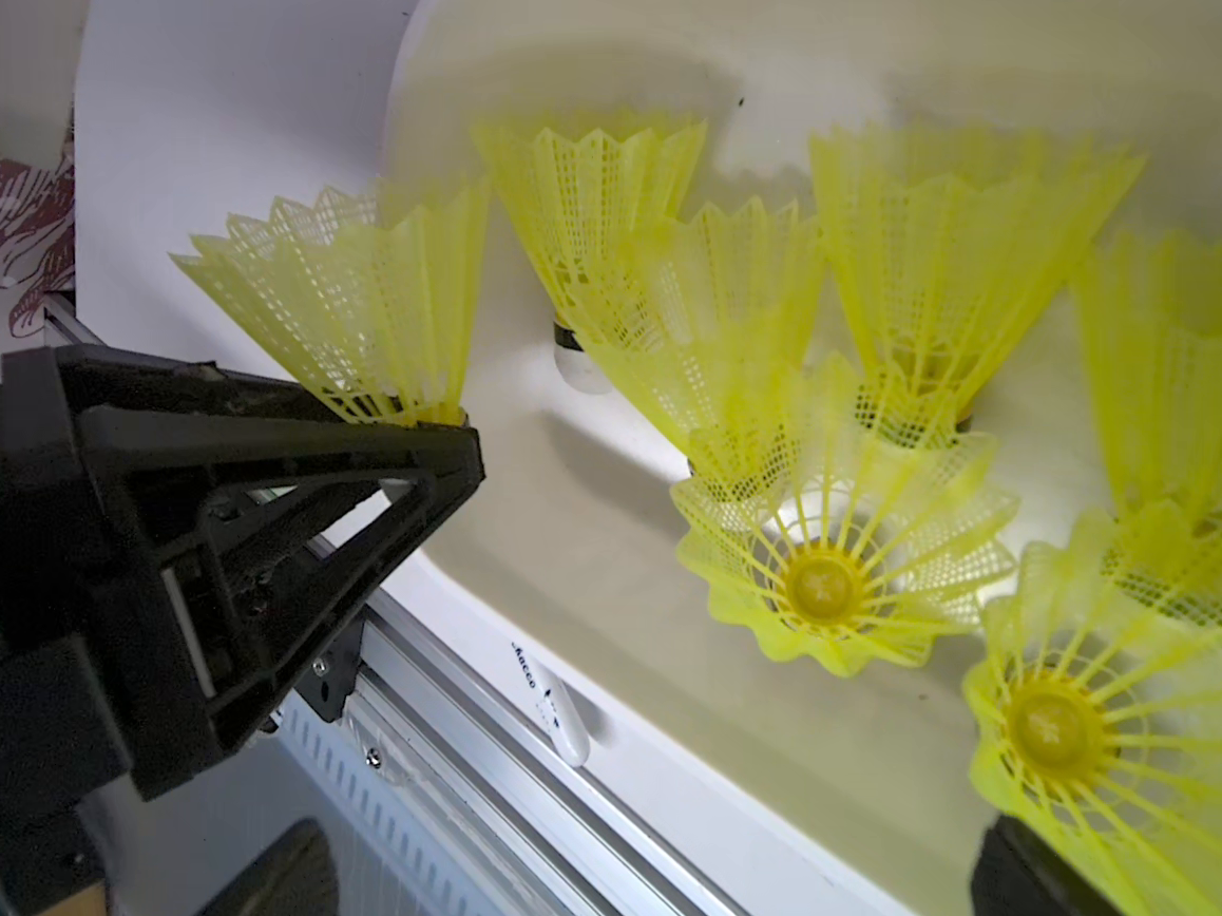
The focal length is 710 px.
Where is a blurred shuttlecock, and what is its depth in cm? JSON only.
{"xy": [1112, 765], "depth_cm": 14.1}
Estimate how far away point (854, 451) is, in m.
0.17
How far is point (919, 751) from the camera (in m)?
0.18
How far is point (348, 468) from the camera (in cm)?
14.9
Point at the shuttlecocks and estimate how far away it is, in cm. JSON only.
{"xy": [949, 249], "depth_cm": 14.9}
